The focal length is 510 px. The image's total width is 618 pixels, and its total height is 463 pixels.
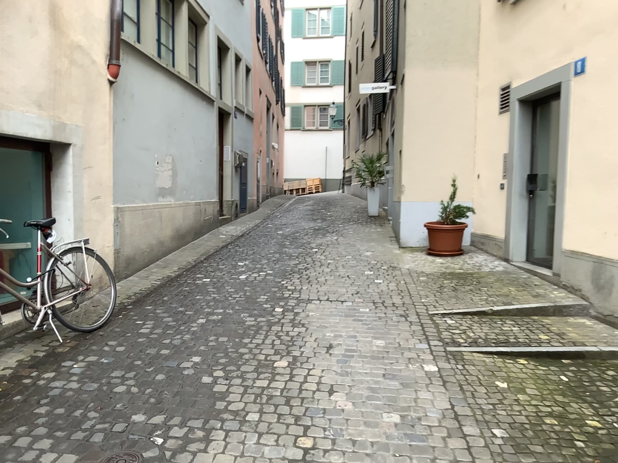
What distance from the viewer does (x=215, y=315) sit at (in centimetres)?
457

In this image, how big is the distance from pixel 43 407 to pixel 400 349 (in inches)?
92.8

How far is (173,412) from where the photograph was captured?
112 inches

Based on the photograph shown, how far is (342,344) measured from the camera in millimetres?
3859

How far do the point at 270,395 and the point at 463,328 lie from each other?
6.48 ft

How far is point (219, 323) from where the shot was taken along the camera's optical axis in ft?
14.3

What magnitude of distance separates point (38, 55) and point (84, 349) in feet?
7.73

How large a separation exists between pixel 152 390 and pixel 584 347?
3145 mm

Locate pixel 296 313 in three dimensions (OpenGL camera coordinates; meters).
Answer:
(-0.06, -0.74, -4.62)

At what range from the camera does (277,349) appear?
3750 mm

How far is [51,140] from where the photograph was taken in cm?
429

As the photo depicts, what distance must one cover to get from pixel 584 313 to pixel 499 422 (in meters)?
2.47

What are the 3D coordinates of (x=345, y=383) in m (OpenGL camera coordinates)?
(0.26, -0.95, -3.21)

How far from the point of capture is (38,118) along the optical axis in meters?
4.13

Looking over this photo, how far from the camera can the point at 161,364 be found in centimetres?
349

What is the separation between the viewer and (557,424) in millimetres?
2820

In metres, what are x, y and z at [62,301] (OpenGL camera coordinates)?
(-1.86, -0.54, -3.97)
